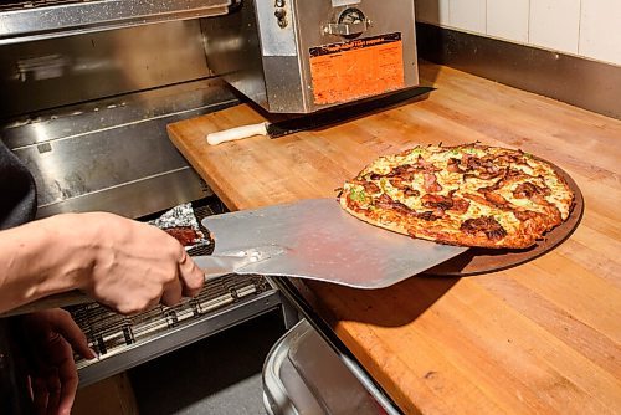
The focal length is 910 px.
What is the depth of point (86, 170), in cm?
167.7
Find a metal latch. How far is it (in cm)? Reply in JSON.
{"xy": [348, 24], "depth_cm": 144.4}
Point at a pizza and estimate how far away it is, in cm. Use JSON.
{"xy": [461, 195], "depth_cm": 124.1}
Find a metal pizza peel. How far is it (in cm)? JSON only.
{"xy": [299, 251], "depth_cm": 112.4}
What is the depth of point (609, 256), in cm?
113.1
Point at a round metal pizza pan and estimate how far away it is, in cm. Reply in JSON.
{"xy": [513, 256], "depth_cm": 114.0}
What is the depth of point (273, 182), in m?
1.374
